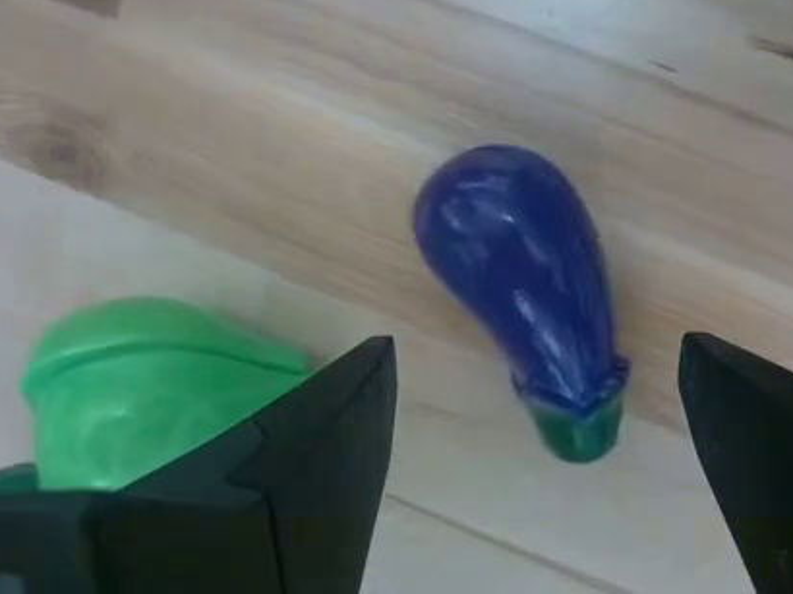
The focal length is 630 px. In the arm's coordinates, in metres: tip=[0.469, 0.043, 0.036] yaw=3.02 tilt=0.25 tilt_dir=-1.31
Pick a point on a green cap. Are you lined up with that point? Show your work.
Green cap: pixel (579, 438)
Going straight down, the gripper lands at: (540, 331)
Offset right in the image ~ 0.009 m
Offset up in the image ~ -0.025 m
Image right, in the arm's axes = (cos(yaw), sin(yaw)) = (cos(3.02), sin(3.02)) = (-0.993, 0.121)
Image up, in the arm's axes = (-sin(yaw), cos(yaw)) = (-0.121, -0.993)
Move = offset right * image right + offset up * image up = 0.009 * (-0.993, 0.121) + (-0.025) * (-0.121, -0.993) = (-0.006, 0.026) m
Goal = tip + move = (0.469, 0.043) + (-0.006, 0.026) = (0.463, 0.069) m
Length of the move = sqrt((-0.006)**2 + 0.026**2) = 0.027 m
Lined up (within 0.02 m)? 0.027 >= 0.02, so no
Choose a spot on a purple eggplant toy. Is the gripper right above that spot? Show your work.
Purple eggplant toy: pixel (501, 217)
Going straight down, the gripper lands at: (540, 331)
Offset right in the image ~ -0.008 m
Offset up in the image ~ 0.022 m
Image right, in the arm's axes = (cos(yaw), sin(yaw)) = (cos(3.02), sin(3.02)) = (-0.993, 0.121)
Image up, in the arm's axes = (-sin(yaw), cos(yaw)) = (-0.121, -0.993)
Move = offset right * image right + offset up * image up = -0.008 * (-0.993, 0.121) + 0.022 * (-0.121, -0.993) = (0.005, -0.023) m
Goal = tip + move = (0.469, 0.043) + (0.005, -0.023) = (0.474, 0.020) m
Length of the move = sqrt(0.005**2 + (-0.023)**2) = 0.024 m
Lined up (within 0.02 m)? 0.024 >= 0.02, so no
